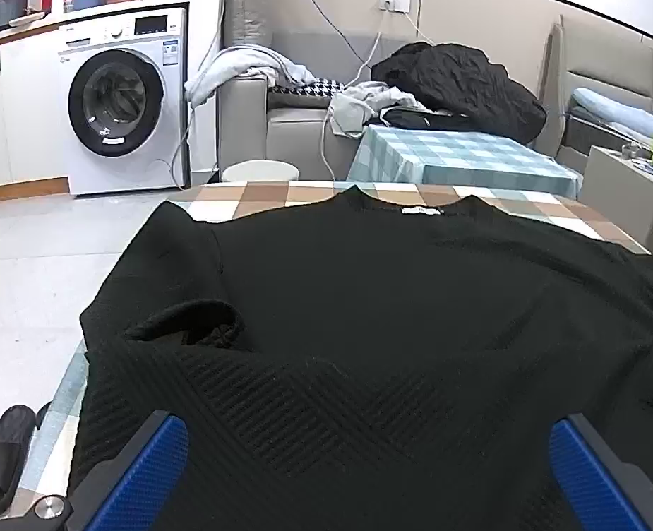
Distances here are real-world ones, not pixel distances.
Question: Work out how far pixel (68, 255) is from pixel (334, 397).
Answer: The distance is about 69.7 inches.

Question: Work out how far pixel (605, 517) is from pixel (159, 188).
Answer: The distance is about 94.8 inches.

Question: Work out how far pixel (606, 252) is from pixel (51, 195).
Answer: The distance is about 106.1 inches.

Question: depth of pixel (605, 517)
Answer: The camera is 2.8 inches from pixel (605, 517).

